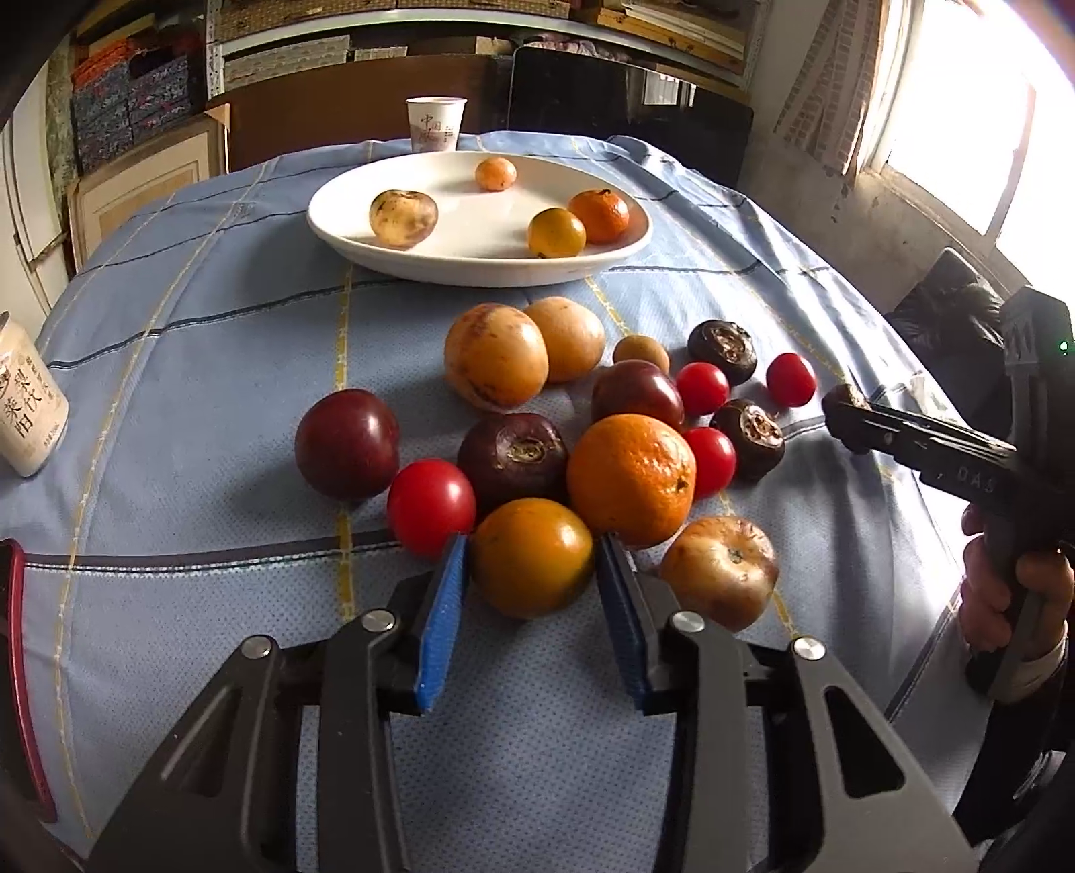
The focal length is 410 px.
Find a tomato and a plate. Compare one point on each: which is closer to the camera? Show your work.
Tomato: at (431, 495), depth ≈ 12.4 cm
Plate: at (476, 246), depth ≈ 26.0 cm
Depths: 12.4 < 26.0
Answer: tomato
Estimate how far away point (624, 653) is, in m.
0.08
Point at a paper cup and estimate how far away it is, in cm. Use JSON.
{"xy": [435, 119], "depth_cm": 36.6}
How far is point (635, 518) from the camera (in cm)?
12.3
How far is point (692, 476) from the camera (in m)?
0.13
